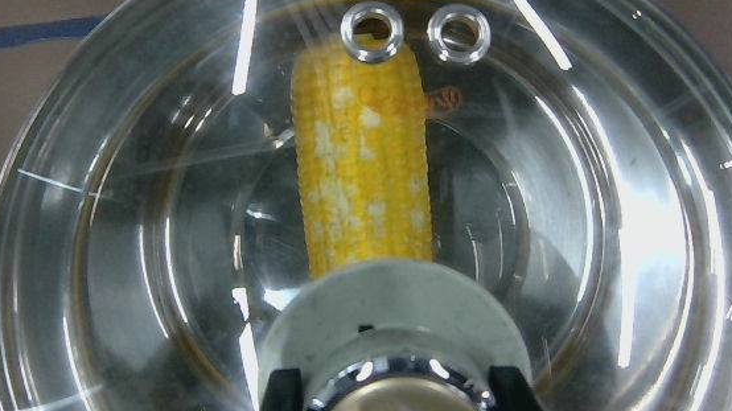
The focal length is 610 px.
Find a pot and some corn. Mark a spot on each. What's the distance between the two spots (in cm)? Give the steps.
Pot: pixel (597, 153), depth: about 23.7 cm
Corn: pixel (360, 112), depth: about 21.3 cm
Offset in the image plane: about 9.3 cm
Depth offset = 23.7 - 21.3 = 2.4 cm
Distance = sqrt(offset in the image plane^2 + depth offset^2) = sqrt(9.3^2 + 2.4^2) = 9.6 cm
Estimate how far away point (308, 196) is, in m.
0.229
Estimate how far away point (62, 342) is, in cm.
19.8
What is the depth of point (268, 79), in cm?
22.4
